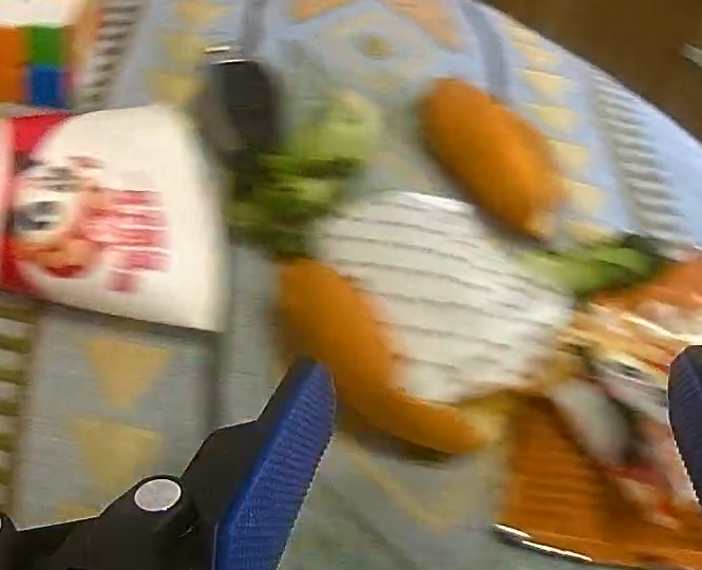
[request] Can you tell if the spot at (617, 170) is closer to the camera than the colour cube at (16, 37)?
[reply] no
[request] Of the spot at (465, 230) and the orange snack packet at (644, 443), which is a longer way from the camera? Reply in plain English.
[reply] Between the orange snack packet at (644, 443) and the spot at (465, 230), the one that lies farther from the camera is the spot at (465, 230).
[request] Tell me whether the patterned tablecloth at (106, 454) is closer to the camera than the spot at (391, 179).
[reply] yes
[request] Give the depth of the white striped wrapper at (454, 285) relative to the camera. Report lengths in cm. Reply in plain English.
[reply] From the viewpoint of this photo, the white striped wrapper at (454, 285) is 20.1 centimetres away.
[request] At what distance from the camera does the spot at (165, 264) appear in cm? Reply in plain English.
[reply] Seen from the camera, the spot at (165, 264) lies at a depth of 18.9 centimetres.
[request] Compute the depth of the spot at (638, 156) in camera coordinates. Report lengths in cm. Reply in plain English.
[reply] Seen from the camera, the spot at (638, 156) lies at a depth of 31.3 centimetres.
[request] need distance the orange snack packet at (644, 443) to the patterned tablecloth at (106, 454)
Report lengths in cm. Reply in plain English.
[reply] distance from the orange snack packet at (644, 443) to the patterned tablecloth at (106, 454) is roughly 16.1 centimetres
